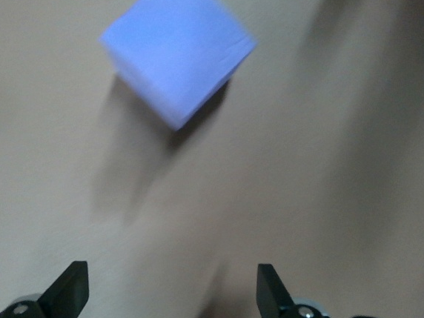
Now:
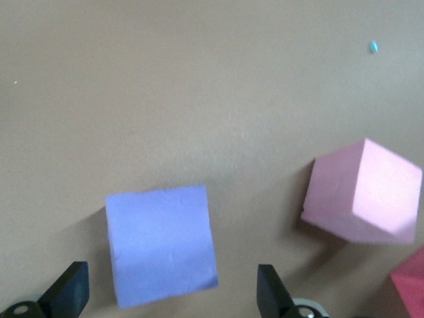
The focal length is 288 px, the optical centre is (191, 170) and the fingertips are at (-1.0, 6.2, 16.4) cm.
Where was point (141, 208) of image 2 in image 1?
[139, 23]
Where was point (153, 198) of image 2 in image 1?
[141, 7]
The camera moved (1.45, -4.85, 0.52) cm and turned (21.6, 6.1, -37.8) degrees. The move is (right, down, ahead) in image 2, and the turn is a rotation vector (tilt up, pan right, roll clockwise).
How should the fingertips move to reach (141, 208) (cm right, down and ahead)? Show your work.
In image 1: (139, 23)
Lens distortion: small
Corrected for the turn = (139, 23) rotated by (-21.6, -6.1, 37.8) degrees = (175, 125)
Shift in y = 125 - 208 = -83 px
Pixels from centre = 125 - 170 = -45 px
Depth = (focal length * move down - pixels from centre * move ahead) / shift = (288 * (-4.85) - (-45) * 0.52) / (-83) = (-1396.8 - (-23.4)) / (-83) = -1373.4 / (-83) = 16.5 cm
Right of the camera = (x - centre x) * depth / focal length = (141 - 191) * 16.5 / 288 = -2.9 cm
Down from the camera = (y - centre y) * depth / focal length = (208 - 170) * 16.5 / 288 = 2.2 cm
Offset = (right, down, depth) - fingertips = (-2.9, 2.2, 16.5) - (-1.0, 6.2, 16.4) = (-1.9, -4.0, 0.1) cm
Between the fingers? no
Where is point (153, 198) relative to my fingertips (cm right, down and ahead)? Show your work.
In image 1: (141, 7)
Lens distortion: small
Corrected for the turn = (141, 7) rotated by (-21.6, -6.1, 37.8) degrees = (185, 117)
Shift in y = 117 - 198 = -81 px
Pixels from centre = 117 - 170 = -53 px
Depth = (focal length * move down - pixels from centre * move ahead) / shift = (288 * (-4.85) - (-53) * 0.52) / (-81) = (-1396.8 - (-27.56)) / (-81) = -1369.24 / (-81) = 16.9 cm
Right of the camera = (x - centre x) * depth / focal length = (153 - 191) * 16.9 / 288 = -2.2 cm
Down from the camera = (y - centre y) * depth / focal length = (198 - 170) * 16.9 / 288 = 1.6 cm
Offset = (right, down, depth) - fingertips = (-2.2, 1.6, 16.9) - (-1.0, 6.2, 16.4) = (-1.2, -4.6, 0.5) cm
Between the fingers? no
